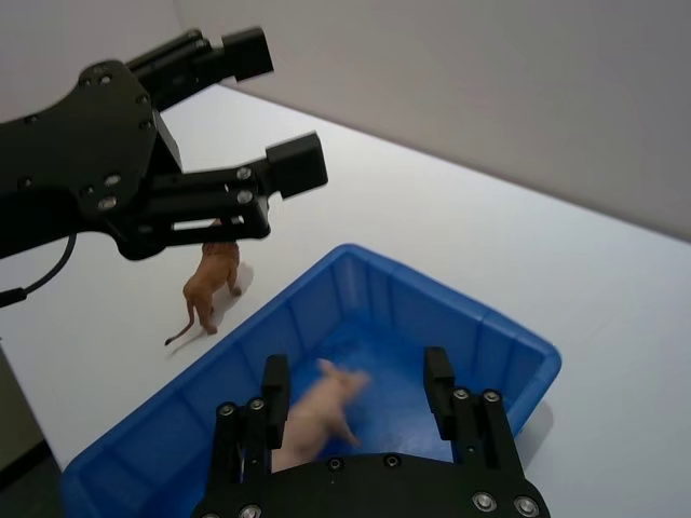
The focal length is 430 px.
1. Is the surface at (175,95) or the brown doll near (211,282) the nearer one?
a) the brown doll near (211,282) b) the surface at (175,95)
b)
